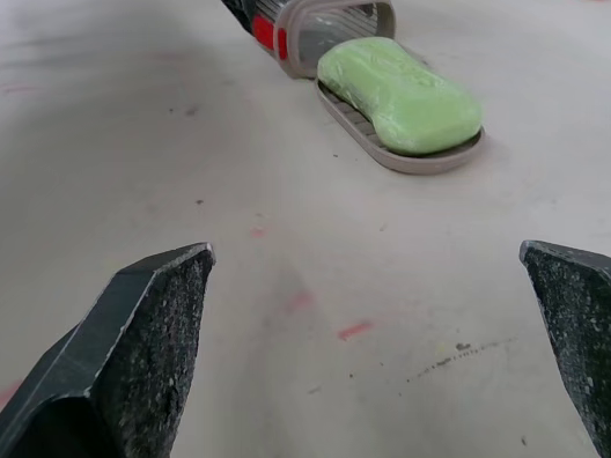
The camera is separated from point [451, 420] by 4.5 in.
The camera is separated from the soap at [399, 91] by 7.7 in.
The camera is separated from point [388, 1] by 10.1 in.
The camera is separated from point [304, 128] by 9.0 in.
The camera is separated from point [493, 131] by 9.1 in.
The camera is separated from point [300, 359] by 5.0 in.
